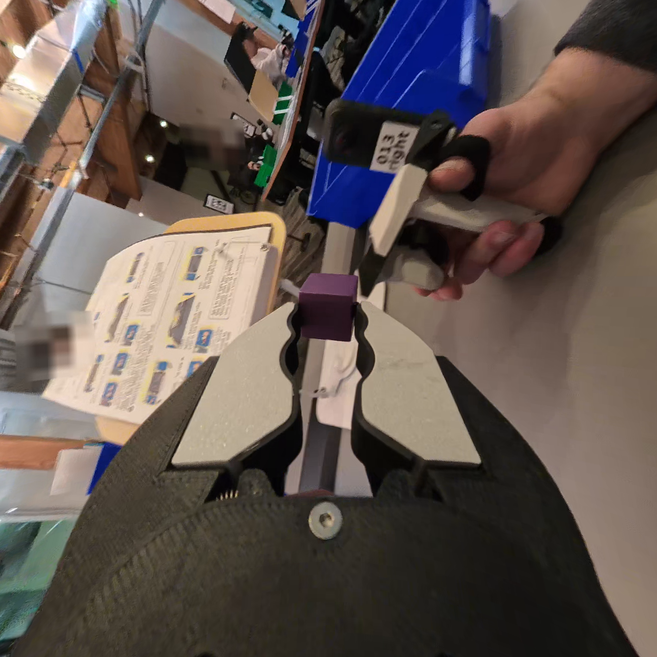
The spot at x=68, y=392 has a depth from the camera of 433 millimeters.
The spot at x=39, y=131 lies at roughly 2514 millimeters from the camera.
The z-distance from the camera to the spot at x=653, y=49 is 154 millimeters.
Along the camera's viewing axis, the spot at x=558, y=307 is 204 millimeters out.
